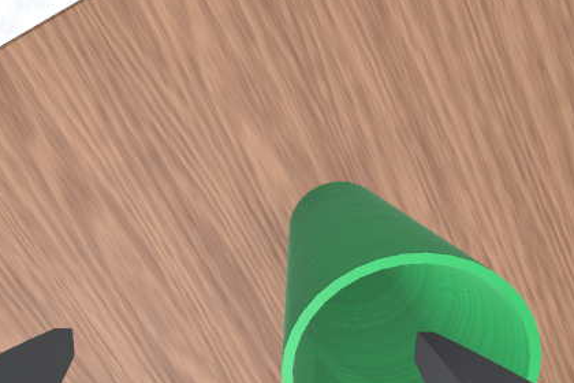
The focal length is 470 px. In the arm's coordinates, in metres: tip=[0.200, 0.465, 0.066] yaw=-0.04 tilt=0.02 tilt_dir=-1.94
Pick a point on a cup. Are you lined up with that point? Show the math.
Cup: pixel (381, 319)
Going straight down, the gripper lands at: (248, 224)
Error right in the picture ≈ 0.058 m
Error up in the picture ≈ -0.026 m
Picture right, in the arm's axes = (cos(yaw), sin(yaw)) = (cos(-0.04), sin(-0.04)) = (0.999, -0.040)
Picture up, in the arm's axes = (-sin(yaw), cos(yaw)) = (0.040, 0.999)
Move = error right × picture right + error up × picture up = 0.058 × (0.999, -0.040) + (-0.026) × (0.040, 0.999) = (0.057, -0.028) m
New position = tip + move = (0.200, 0.465) + (0.057, -0.028) = (0.257, 0.437) m
Distance to move = √(0.057² + (-0.028)²) = 0.064 m
Lined up (within 0.02 m)? 0.064 ≥ 0.02, so no
